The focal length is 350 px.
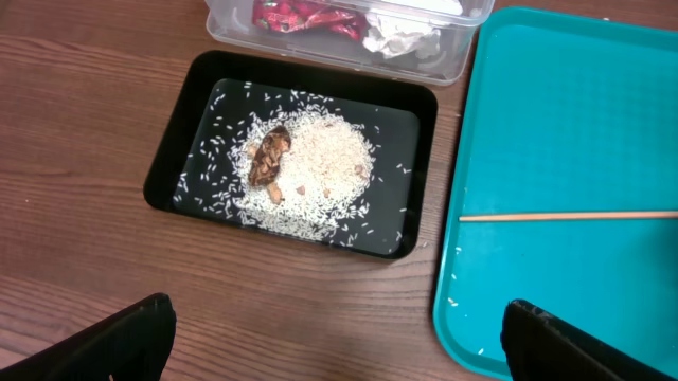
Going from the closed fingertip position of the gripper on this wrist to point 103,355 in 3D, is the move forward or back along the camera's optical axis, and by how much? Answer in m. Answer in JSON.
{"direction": "back", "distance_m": 0.028}

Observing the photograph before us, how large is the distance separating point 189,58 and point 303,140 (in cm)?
18.5

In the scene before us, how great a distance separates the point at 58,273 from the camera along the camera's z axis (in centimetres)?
35.2

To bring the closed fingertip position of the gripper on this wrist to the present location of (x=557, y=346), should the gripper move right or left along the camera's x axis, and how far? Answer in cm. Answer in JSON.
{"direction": "right", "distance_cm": 4.7}

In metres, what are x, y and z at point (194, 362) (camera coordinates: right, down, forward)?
(-0.139, 0.163, 0.325)

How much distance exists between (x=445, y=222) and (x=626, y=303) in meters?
0.185

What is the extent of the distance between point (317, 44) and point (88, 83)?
0.928 feet

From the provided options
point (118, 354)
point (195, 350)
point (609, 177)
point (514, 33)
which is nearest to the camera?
point (118, 354)

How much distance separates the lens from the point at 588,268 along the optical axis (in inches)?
13.28

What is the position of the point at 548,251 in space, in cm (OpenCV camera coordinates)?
(20.9, 6.0, 34.3)

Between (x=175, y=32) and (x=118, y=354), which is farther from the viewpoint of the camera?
(x=175, y=32)

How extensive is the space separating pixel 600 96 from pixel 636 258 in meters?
0.183

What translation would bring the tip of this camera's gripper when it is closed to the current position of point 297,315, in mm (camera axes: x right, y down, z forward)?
(-41, 87, 239)

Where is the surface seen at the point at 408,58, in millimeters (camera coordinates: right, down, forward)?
(78, -152, 392)

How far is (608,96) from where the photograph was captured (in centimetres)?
38.9

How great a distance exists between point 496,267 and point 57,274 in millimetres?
447

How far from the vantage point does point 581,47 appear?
40.9 cm

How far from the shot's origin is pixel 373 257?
347 millimetres

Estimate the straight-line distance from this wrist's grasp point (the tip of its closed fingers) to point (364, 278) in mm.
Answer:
254

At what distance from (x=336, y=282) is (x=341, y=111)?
0.187 meters

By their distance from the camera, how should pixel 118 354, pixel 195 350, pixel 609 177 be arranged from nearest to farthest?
pixel 118 354
pixel 195 350
pixel 609 177

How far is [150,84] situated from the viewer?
41.3 cm

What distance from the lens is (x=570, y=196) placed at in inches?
14.11

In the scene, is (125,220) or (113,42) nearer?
(125,220)

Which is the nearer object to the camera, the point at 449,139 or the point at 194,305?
the point at 194,305

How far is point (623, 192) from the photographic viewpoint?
35.8cm

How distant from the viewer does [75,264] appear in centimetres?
35.4
